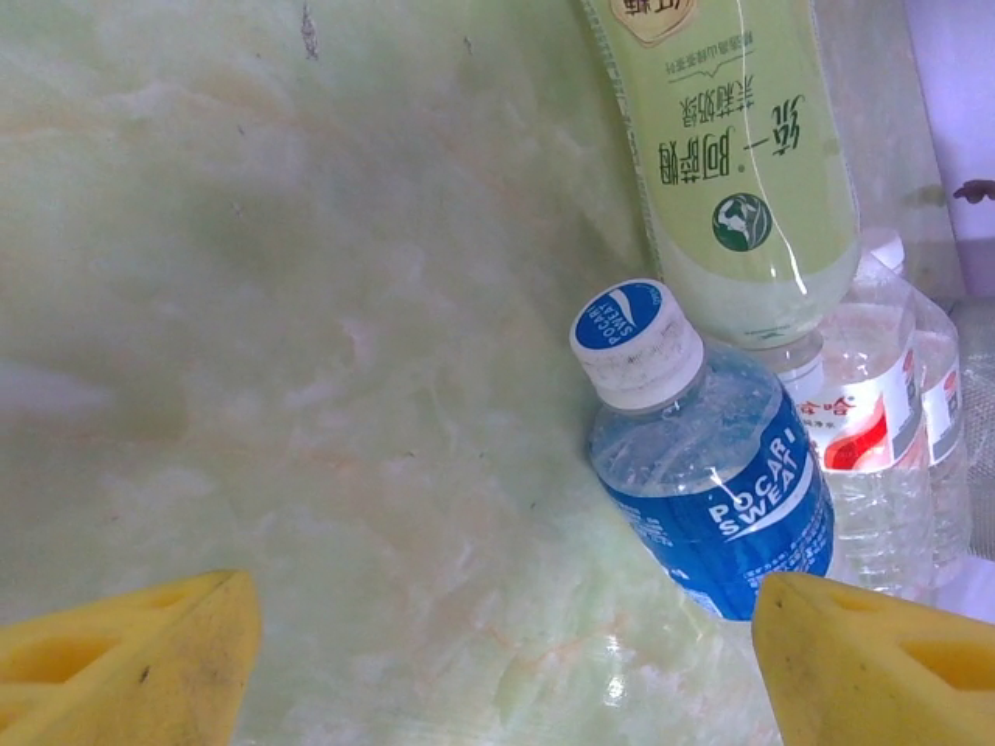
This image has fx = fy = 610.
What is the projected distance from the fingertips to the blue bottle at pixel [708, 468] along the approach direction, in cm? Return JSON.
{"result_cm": 6.1}
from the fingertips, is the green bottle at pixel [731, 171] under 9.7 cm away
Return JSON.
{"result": false}
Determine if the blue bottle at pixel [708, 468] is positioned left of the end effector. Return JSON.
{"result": false}
